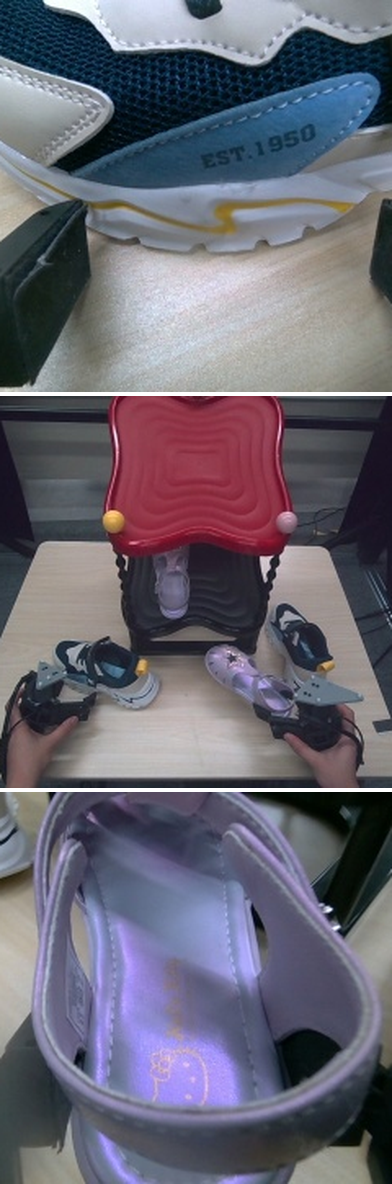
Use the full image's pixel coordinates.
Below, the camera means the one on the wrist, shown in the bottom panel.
Distance of the sandal near (190, 995) from the lens (cm)?
=> 9.5 centimeters
Work out how far the spot at pixel (38, 1119) is from the camera's viewpoint. (in cm)
=> 6.2 centimeters
Depth estimate for the spot at pixel (302, 853), please. (in cm)
=> 28.9 centimeters
The spot at pixel (38, 817) and the sandal near (190, 995): distance (cm)?
=> 32.0 centimeters
How much farther off is the spot at pixel (38, 817) than the spot at pixel (193, 1032) (cm)?
=> 23.3 centimeters
Find the depth of the spot at pixel (128, 944). (in cm)
=> 10.2 centimeters
